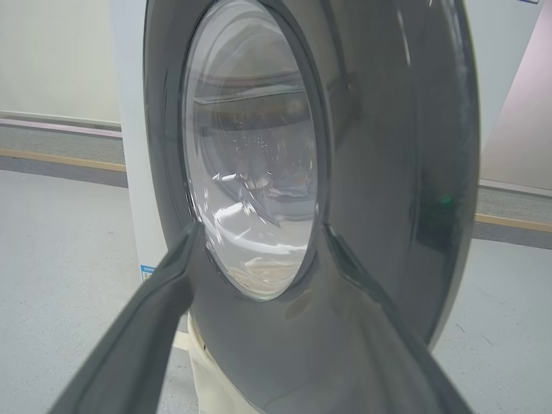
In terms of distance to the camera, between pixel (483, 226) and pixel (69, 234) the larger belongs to pixel (483, 226).
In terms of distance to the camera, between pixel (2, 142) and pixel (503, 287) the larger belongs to pixel (2, 142).
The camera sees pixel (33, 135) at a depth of 1.37 metres.
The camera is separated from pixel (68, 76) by 1.26 metres.
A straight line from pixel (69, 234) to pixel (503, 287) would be 1.44 metres long.
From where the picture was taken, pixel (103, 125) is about 1.37 metres away.
